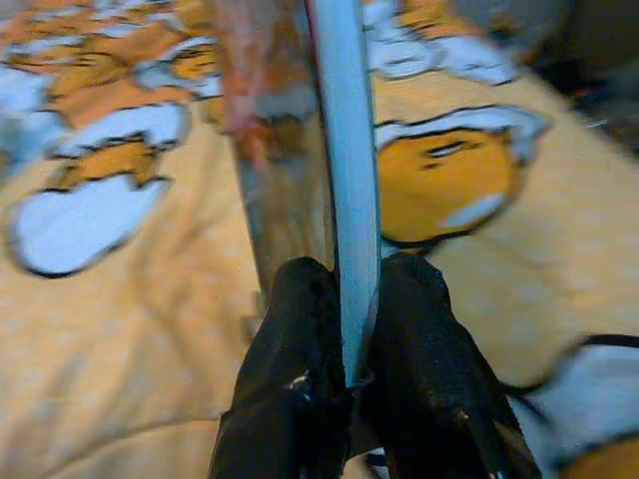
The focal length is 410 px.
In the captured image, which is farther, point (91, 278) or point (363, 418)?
point (91, 278)

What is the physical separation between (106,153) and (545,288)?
407 mm

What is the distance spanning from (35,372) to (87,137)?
0.924ft

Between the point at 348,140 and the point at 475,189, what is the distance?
0.864 feet

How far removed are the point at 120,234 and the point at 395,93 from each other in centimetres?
29.3

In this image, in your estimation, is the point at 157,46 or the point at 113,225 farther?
the point at 157,46

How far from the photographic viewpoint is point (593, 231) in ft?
0.883

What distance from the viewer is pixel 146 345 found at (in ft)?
0.825

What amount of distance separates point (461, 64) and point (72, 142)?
1.433 feet

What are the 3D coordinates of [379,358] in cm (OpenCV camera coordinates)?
(1.0, 2.0, 6.7)

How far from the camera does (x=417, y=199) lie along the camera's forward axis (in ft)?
0.995

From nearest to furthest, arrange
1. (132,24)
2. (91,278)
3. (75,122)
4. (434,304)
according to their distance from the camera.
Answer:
(434,304) < (91,278) < (75,122) < (132,24)

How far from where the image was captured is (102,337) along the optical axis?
258 millimetres

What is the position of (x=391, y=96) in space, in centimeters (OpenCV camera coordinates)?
(7.4, -14.3, 41.1)

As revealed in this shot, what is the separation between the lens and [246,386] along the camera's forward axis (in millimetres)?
62

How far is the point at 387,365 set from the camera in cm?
6.5

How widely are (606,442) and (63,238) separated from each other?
0.395m

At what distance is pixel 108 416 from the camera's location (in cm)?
23.5

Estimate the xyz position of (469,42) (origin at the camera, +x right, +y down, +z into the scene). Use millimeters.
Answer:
(187, -242, 502)

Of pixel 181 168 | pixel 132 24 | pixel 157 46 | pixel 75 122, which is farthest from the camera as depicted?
pixel 132 24

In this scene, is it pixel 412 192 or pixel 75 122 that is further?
pixel 75 122

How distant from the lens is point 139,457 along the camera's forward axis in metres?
0.231

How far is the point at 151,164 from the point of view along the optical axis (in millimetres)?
385
